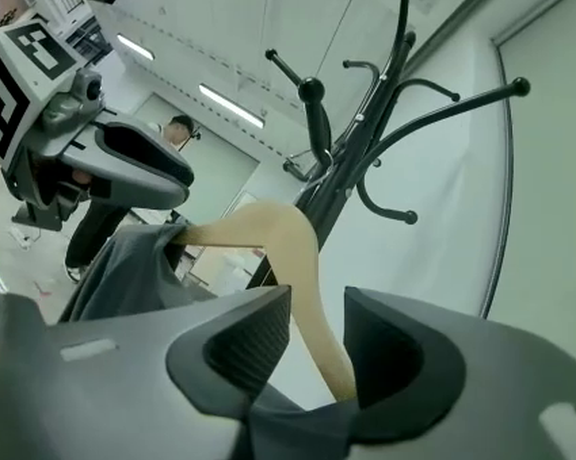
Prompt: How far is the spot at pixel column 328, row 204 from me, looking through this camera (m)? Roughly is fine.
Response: 0.25 m

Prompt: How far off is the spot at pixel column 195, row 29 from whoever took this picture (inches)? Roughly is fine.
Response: 75 in

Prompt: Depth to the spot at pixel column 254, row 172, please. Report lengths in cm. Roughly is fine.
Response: 448 cm

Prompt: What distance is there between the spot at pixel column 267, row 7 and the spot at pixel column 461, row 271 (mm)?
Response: 2438 mm

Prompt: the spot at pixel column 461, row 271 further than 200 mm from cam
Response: yep

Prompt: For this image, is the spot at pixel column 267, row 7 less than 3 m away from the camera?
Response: yep

